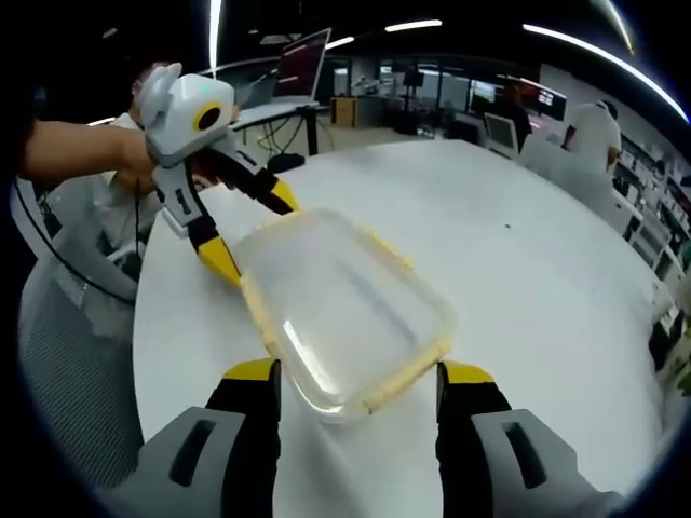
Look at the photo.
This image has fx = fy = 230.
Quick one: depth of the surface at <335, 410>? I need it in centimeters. 9.3
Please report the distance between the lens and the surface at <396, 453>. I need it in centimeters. 12.1
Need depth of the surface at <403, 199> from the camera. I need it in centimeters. 38.6
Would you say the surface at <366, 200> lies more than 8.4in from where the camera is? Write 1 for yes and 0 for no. 1
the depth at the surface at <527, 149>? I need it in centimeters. 66.4
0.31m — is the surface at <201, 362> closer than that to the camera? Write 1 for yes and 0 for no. 1
